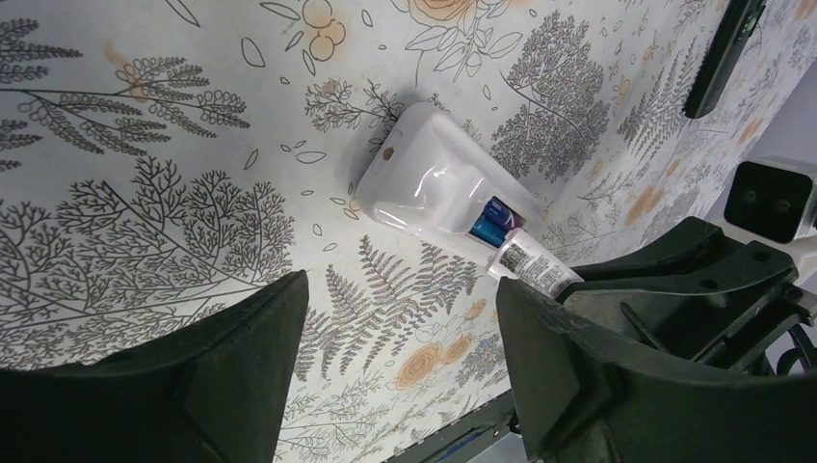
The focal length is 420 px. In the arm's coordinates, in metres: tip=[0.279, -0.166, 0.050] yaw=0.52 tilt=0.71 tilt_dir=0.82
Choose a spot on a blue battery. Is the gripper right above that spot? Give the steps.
Blue battery: at (486, 231)
Spot straight below the gripper: (344, 233)
Gap right in the picture ≈ 0.067 m
Gap up in the picture ≈ -0.019 m
Picture right, in the arm's axes = (cos(yaw), sin(yaw)) = (cos(0.52), sin(0.52)) = (0.868, 0.497)
Picture up, in the arm's axes = (-sin(yaw), cos(yaw)) = (-0.497, 0.868)
Move = gap right × picture right + gap up × picture up = 0.067 × (0.868, 0.497) + (-0.019) × (-0.497, 0.868) = (0.068, 0.017) m
Target = tip + move = (0.279, -0.166) + (0.068, 0.017) = (0.347, -0.149) m
Distance to move = √(0.068² + 0.017²) = 0.070 m
Lined up (within 0.02 m)? 0.070 ≥ 0.02, so no
